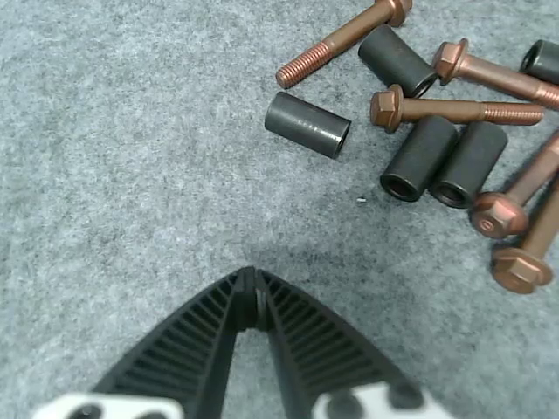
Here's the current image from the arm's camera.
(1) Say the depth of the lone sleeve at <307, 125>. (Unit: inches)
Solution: Approx. 6.5 inches.
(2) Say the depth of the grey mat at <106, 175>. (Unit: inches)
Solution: Approx. 6.9 inches.
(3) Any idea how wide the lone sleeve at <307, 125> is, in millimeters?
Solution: Approx. 17 millimeters.
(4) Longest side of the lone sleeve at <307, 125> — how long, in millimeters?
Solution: Approx. 35 millimeters.
